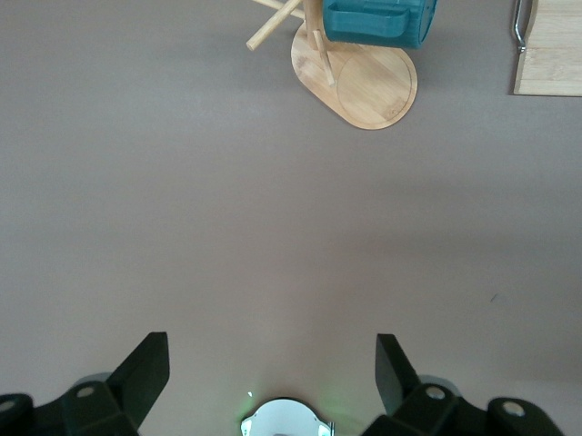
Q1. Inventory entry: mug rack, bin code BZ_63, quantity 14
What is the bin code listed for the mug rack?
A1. The bin code listed for the mug rack is BZ_63.

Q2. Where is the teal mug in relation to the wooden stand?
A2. The teal mug is hanging on or resting against the wooden stand, above its base.

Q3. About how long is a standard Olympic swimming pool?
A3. A standard Olympic swimming pool is 50 metres long.

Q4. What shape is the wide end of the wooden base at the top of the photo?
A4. Rounded, like a circle

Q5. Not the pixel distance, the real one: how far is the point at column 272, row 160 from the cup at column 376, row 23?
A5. 33.2 cm

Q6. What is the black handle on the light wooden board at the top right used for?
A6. The handle on that wooden board is silver-coloured metal, not black.

